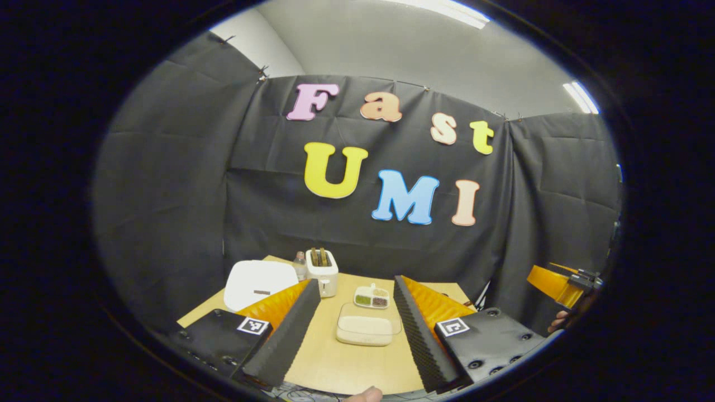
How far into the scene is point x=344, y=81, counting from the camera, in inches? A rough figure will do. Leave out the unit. 33
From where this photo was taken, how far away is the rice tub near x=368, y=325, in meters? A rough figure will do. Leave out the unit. 0.52
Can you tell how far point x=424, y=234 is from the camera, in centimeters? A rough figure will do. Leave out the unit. 94
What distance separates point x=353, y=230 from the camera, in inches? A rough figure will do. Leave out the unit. 36
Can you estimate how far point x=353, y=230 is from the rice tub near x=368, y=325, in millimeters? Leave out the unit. 543
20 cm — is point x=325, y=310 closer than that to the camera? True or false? false
